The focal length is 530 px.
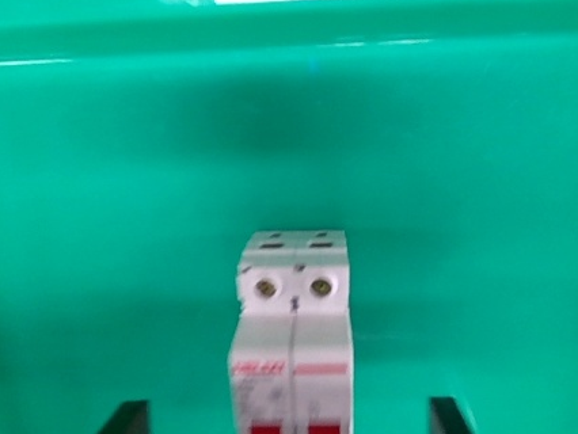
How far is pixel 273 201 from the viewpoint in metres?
0.209

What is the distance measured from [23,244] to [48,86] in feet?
0.218

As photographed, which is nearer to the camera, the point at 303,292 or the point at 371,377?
the point at 303,292

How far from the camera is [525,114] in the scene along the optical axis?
0.192m

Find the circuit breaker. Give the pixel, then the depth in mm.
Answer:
(295, 362), 154 mm

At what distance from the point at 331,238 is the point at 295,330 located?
0.154 feet

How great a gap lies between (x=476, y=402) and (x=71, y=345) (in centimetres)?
18.3

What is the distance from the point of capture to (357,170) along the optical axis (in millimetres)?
203

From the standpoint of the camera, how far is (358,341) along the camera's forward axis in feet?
0.740

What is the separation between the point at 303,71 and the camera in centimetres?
19.3

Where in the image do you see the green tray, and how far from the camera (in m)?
(565, 166), 0.197 m

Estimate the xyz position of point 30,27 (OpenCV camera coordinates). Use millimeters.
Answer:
(-86, -63, 181)

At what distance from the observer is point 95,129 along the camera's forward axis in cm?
20.5

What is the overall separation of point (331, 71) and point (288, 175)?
0.043 meters

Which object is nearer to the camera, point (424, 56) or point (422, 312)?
point (424, 56)

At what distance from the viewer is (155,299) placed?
22.6 cm

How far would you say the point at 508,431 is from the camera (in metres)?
0.236

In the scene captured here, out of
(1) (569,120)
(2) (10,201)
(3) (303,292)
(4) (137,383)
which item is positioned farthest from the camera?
(4) (137,383)

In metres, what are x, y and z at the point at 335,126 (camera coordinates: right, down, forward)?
(0.018, -0.034, 0.198)
